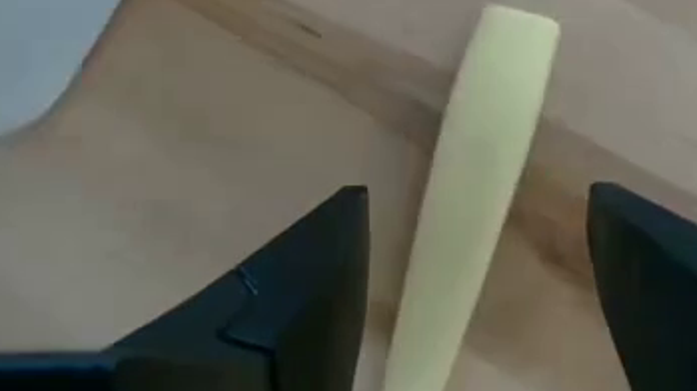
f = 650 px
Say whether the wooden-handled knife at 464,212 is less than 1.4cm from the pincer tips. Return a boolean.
False

